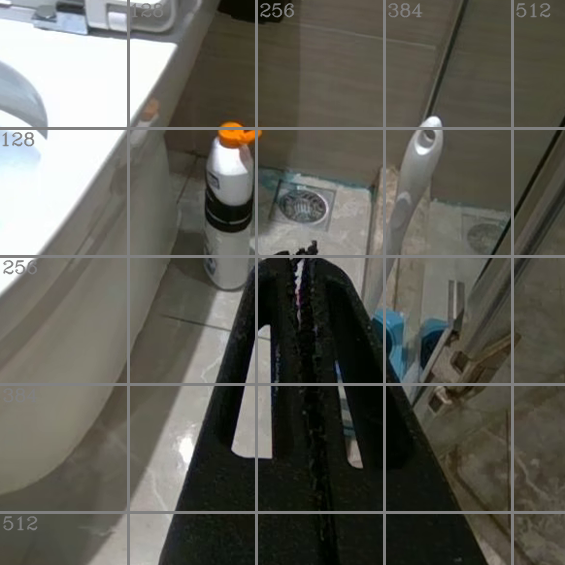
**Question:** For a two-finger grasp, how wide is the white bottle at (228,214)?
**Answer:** 64 millimetres

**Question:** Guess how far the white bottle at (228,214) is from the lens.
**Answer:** 823 millimetres

